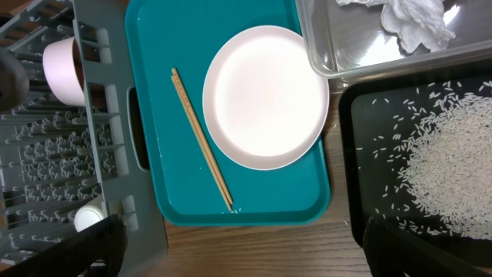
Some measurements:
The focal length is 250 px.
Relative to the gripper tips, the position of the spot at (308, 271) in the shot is lower.
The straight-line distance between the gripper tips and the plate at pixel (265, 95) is 11 inches.
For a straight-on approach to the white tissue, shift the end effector 6 inches to the right and 3 inches up.
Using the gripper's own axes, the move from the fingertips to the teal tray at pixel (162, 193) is 6 inches to the left, 8 inches down and 12 inches forward.
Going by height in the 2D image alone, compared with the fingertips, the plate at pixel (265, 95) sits higher.
